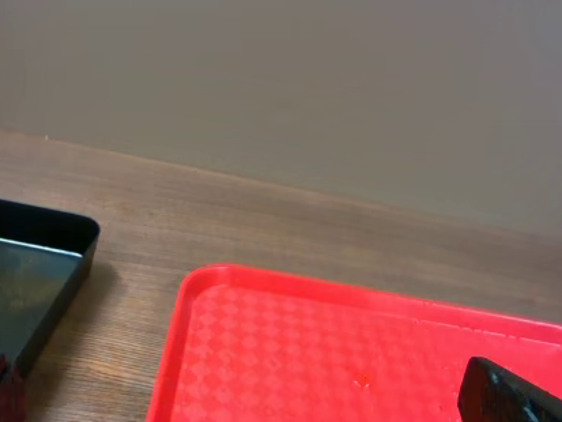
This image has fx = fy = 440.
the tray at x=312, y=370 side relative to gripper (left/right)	Right.
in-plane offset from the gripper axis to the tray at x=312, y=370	Right by 54 mm; down by 169 mm.
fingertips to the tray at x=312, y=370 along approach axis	179 mm.
